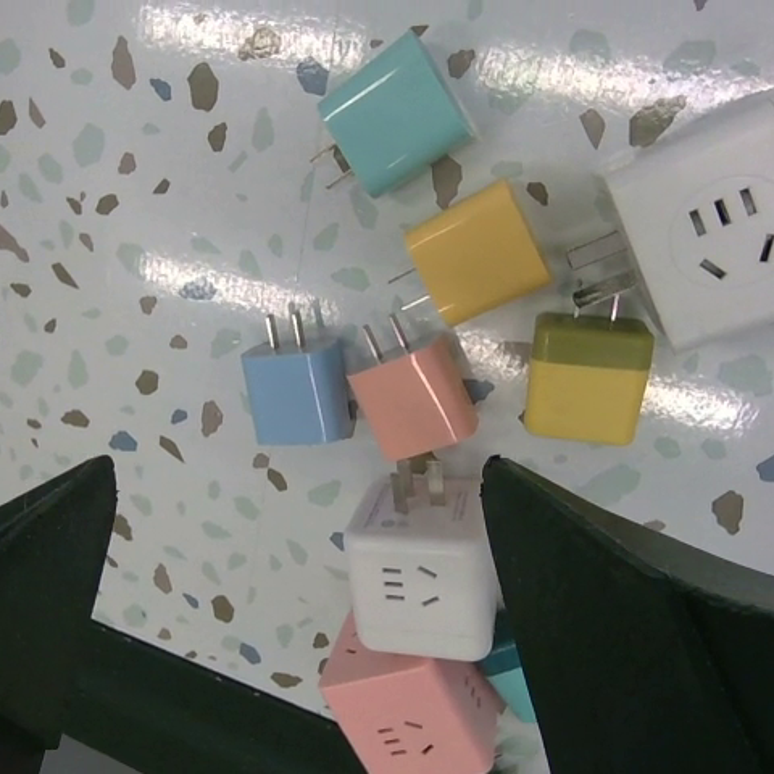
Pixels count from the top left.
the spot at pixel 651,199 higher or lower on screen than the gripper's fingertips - higher
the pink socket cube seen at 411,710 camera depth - 27 centimetres
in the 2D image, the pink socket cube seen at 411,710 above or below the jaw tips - below
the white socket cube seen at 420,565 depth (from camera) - 25 centimetres
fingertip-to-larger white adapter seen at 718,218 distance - 14 centimetres
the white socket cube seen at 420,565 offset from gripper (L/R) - right by 5 centimetres
